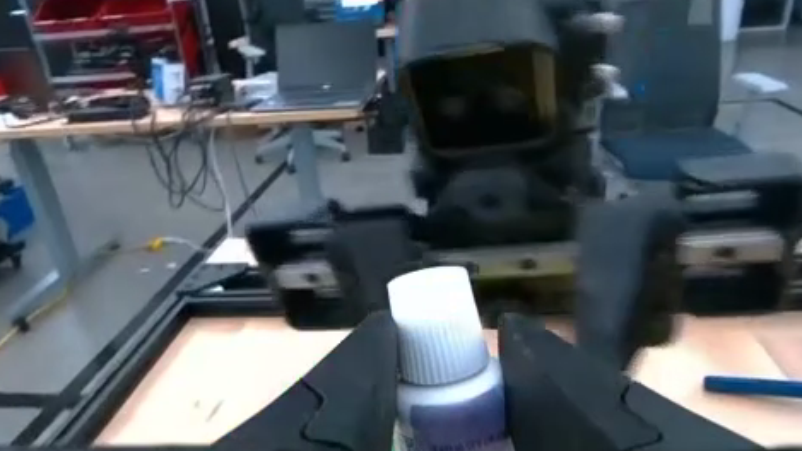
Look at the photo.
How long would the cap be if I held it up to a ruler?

about 2.1 centimetres

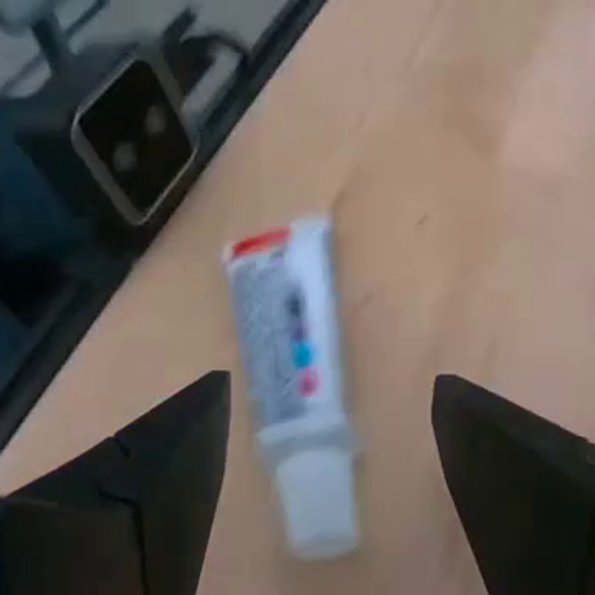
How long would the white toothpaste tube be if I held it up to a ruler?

about 9.2 centimetres

